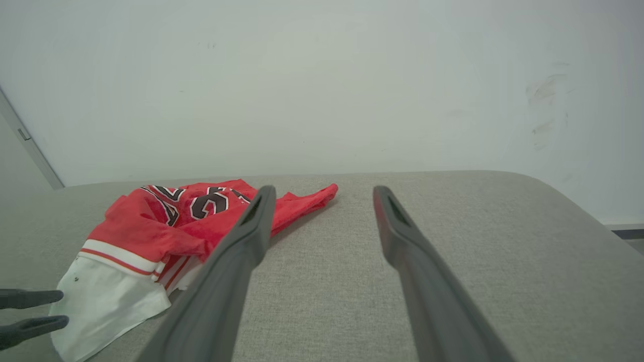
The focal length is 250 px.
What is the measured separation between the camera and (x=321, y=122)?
0.595 metres

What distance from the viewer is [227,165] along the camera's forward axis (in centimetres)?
67.2

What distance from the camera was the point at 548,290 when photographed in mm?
232

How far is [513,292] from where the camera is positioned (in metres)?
0.233

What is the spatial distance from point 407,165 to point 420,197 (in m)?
0.265

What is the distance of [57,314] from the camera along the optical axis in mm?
217

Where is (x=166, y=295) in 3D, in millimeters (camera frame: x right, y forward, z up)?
(-158, 245, -121)

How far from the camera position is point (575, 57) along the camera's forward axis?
1.634 feet

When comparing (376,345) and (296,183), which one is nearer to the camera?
(376,345)

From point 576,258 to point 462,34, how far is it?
450 millimetres

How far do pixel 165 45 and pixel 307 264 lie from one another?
58.5cm

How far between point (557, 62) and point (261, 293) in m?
0.728

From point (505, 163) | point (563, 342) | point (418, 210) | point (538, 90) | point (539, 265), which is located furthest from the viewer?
point (505, 163)

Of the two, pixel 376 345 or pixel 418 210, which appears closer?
pixel 376 345

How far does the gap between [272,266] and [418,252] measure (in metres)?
0.235

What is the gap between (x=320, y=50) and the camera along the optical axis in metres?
0.523

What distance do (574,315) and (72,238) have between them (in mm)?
627

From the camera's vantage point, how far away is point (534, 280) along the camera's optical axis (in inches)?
9.57

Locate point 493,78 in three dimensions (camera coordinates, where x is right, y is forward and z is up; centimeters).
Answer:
(37.8, 52.8, 22.0)

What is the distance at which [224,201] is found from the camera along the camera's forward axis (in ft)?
1.023

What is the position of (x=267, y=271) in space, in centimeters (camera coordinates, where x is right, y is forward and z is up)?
(-5.9, 27.3, -10.4)

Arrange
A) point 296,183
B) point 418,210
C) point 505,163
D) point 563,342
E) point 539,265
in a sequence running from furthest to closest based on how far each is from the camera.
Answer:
1. point 505,163
2. point 296,183
3. point 418,210
4. point 539,265
5. point 563,342
